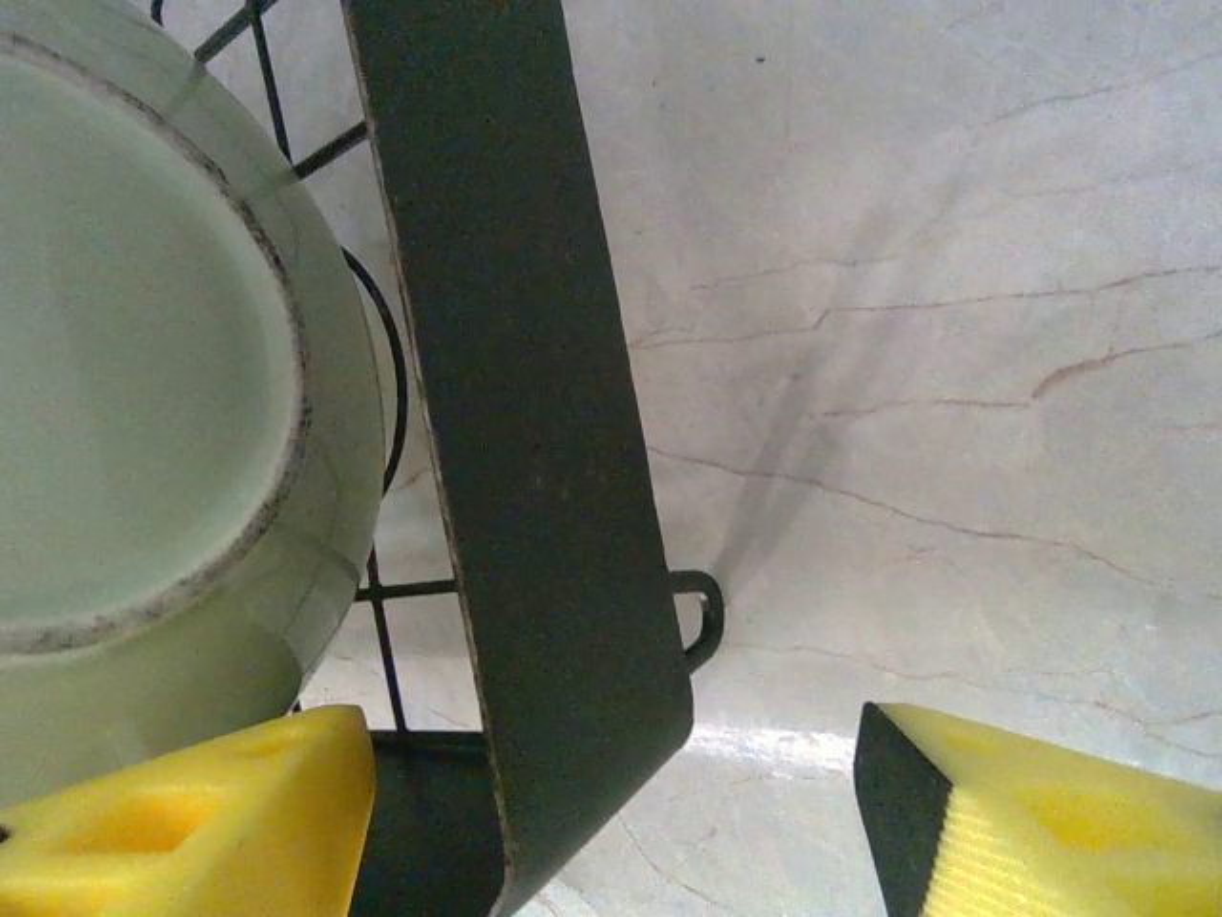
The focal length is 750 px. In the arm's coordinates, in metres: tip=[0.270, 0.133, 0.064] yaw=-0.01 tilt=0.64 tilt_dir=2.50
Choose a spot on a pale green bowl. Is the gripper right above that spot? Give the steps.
Pale green bowl: pixel (193, 405)
Spot straight below the gripper: (767, 622)
Gap right in the picture ~ -0.048 m
Gap up in the picture ~ 0.043 m
Picture right, in the arm's axes = (cos(yaw), sin(yaw)) = (cos(-0.01), sin(-0.01)) = (1.000, -0.010)
Picture up, in the arm's axes = (-sin(yaw), cos(yaw)) = (0.010, 1.000)
Move = gap right * picture right + gap up * picture up = -0.048 * (1.000, -0.010) + 0.043 * (0.010, 1.000) = (-0.048, 0.043) m
New position = tip + move = (0.270, 0.133) + (-0.048, 0.043) = (0.222, 0.176) m
Length of the move = sqrt((-0.048)**2 + 0.043**2) = 0.064 m
Lined up (within 0.02 m)? 0.064 >= 0.02, so no
